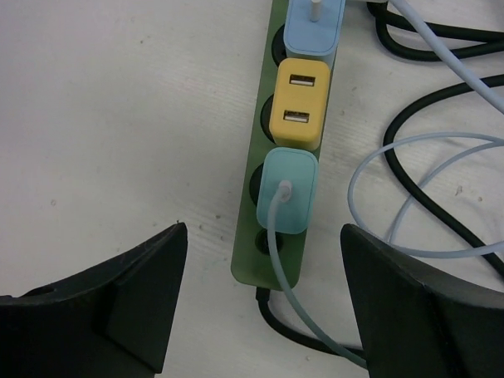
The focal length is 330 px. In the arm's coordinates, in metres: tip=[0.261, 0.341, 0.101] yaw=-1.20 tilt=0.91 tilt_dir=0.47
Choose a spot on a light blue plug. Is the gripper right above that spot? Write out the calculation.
Light blue plug: at (308, 39)
Going straight down, the gripper lands at: (267, 230)
Error right in the image ~ 0.022 m
Error up in the image ~ 0.095 m
Image right, in the arm's axes = (cos(yaw), sin(yaw)) = (cos(-1.20), sin(-1.20)) = (0.362, -0.932)
Image up, in the arm's axes = (-sin(yaw), cos(yaw)) = (0.932, 0.362)
Move = error right * image right + error up * image up = 0.022 * (0.362, -0.932) + 0.095 * (0.932, 0.362) = (0.097, 0.014) m
Goal = tip + move = (0.261, 0.341) + (0.097, 0.014) = (0.358, 0.355) m
Length of the move = sqrt(0.097**2 + 0.014**2) = 0.098 m
Lined up (within 0.02 m)? 0.098 >= 0.02, so no
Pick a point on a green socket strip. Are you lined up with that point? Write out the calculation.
Green socket strip: at (252, 267)
Going straight down, the gripper lands at: (267, 230)
Error right in the image ~ -0.016 m
Error up in the image ~ -0.027 m
Image right, in the arm's axes = (cos(yaw), sin(yaw)) = (cos(-1.20), sin(-1.20)) = (0.362, -0.932)
Image up, in the arm's axes = (-sin(yaw), cos(yaw)) = (0.932, 0.362)
Move = error right * image right + error up * image up = -0.016 * (0.362, -0.932) + (-0.027) * (0.932, 0.362) = (-0.031, 0.005) m
Goal = tip + move = (0.261, 0.341) + (-0.031, 0.005) = (0.230, 0.346) m
Length of the move = sqrt((-0.031)**2 + 0.005**2) = 0.031 m
Lined up (within 0.02 m)? 0.031 >= 0.02, so no
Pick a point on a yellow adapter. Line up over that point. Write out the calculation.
Yellow adapter: at (303, 80)
Going straight down, the gripper lands at: (267, 230)
Error right in the image ~ 0.019 m
Error up in the image ~ 0.074 m
Image right, in the arm's axes = (cos(yaw), sin(yaw)) = (cos(-1.20), sin(-1.20)) = (0.362, -0.932)
Image up, in the arm's axes = (-sin(yaw), cos(yaw)) = (0.932, 0.362)
Move = error right * image right + error up * image up = 0.019 * (0.362, -0.932) + 0.074 * (0.932, 0.362) = (0.076, 0.009) m
Goal = tip + move = (0.261, 0.341) + (0.076, 0.009) = (0.337, 0.350) m
Length of the move = sqrt(0.076**2 + 0.009**2) = 0.077 m
Lined up before moving (within 0.02 m)? 0.077 >= 0.02, so no
